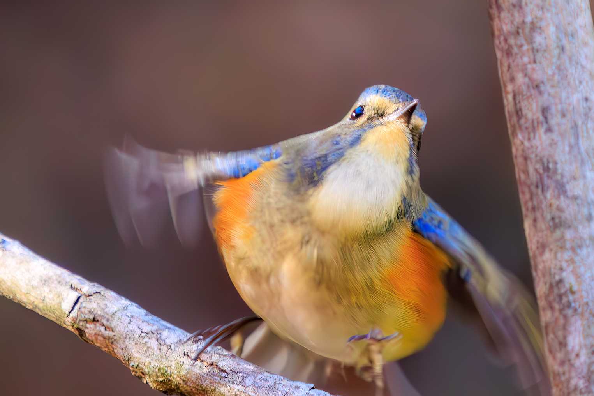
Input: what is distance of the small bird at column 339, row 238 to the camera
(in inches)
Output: 11.3 inches
